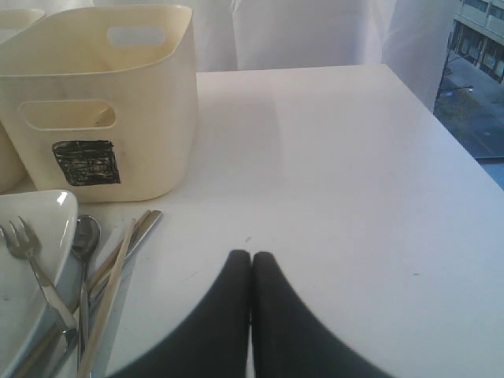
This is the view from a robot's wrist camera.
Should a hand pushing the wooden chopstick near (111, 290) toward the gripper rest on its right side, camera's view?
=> no
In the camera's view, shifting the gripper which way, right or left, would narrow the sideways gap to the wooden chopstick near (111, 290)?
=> left
